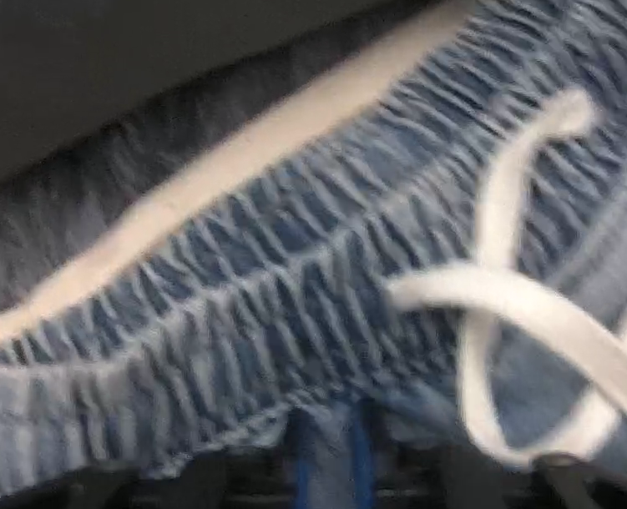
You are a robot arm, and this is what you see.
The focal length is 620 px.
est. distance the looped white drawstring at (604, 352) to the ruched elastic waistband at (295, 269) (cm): 7
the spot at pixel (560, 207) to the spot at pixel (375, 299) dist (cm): 5
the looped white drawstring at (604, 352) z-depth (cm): 13
